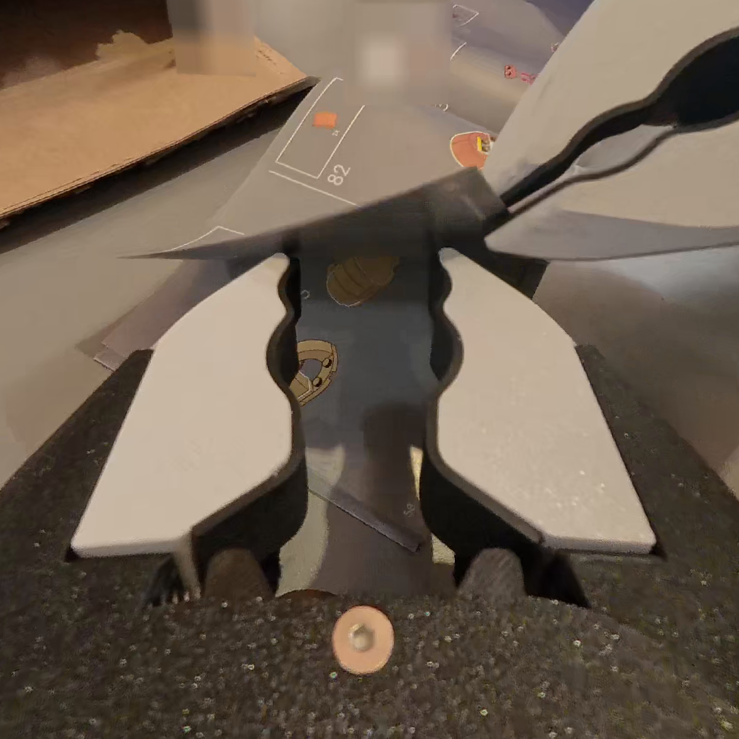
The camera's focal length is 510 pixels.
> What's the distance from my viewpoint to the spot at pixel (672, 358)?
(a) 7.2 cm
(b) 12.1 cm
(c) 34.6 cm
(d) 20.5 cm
d
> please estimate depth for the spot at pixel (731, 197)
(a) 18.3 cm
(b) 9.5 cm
b
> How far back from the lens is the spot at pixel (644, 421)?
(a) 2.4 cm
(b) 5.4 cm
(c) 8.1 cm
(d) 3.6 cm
c
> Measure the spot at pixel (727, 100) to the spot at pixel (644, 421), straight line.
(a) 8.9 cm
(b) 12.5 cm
a
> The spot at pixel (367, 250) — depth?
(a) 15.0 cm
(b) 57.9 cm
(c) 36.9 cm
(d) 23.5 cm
a
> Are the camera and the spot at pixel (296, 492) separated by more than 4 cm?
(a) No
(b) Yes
b
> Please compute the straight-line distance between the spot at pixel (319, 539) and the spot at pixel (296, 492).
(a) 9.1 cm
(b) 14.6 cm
a
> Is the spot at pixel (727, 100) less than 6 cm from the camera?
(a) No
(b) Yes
a
